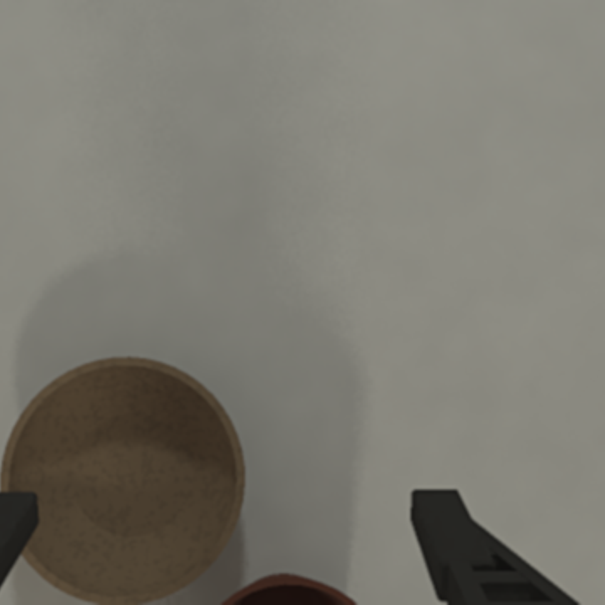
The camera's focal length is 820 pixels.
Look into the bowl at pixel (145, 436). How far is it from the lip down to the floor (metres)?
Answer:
0.031 m
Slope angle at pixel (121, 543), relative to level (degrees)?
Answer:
29°
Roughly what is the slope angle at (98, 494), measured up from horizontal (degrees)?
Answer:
0°
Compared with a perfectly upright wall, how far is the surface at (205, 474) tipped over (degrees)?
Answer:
56°
